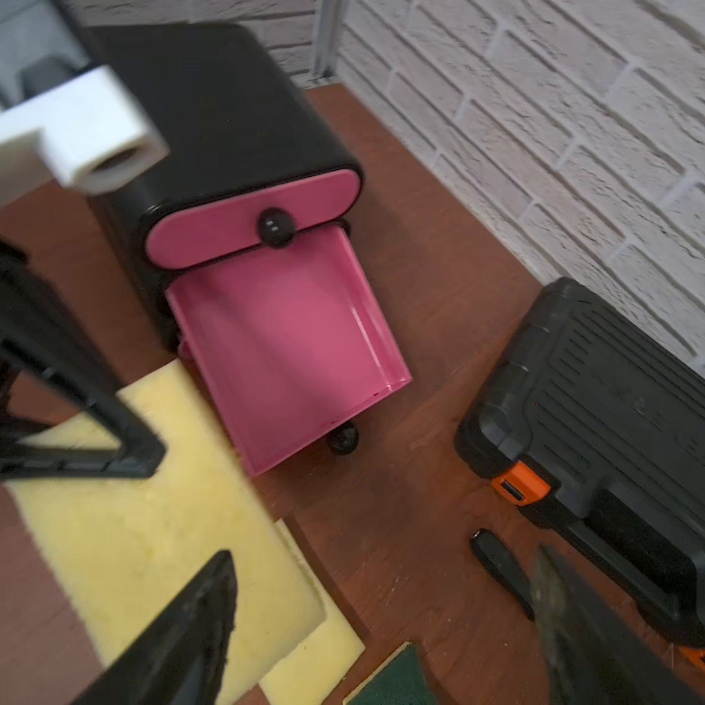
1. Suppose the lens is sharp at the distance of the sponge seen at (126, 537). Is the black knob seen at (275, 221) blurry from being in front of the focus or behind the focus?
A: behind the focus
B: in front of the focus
A: behind the focus
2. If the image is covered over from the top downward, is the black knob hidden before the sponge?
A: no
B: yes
B: yes
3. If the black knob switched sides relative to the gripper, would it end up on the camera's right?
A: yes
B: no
A: yes
